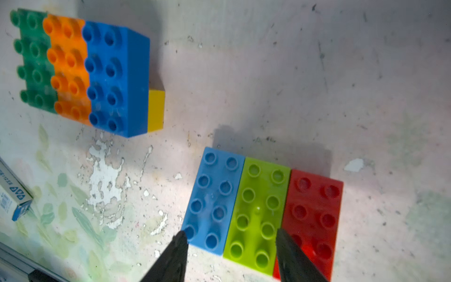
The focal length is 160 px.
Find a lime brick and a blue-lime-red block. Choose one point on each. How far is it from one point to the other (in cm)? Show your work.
Lime brick: pixel (256, 222), depth ≈ 10.2 cm
Blue-lime-red block: pixel (205, 224), depth ≈ 10.6 cm
Offset in the image plane ≈ 3.3 cm
Depth offset = 10.6 − 10.2 = 0.4 cm
Distance = √(offset in the image plane² + depth offset²) = √(3.3² + 0.4²) = 3.3 cm
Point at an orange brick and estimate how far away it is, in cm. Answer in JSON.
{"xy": [68, 52], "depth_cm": 10.2}
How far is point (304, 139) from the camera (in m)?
0.118
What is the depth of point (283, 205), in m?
0.101
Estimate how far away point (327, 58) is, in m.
0.103
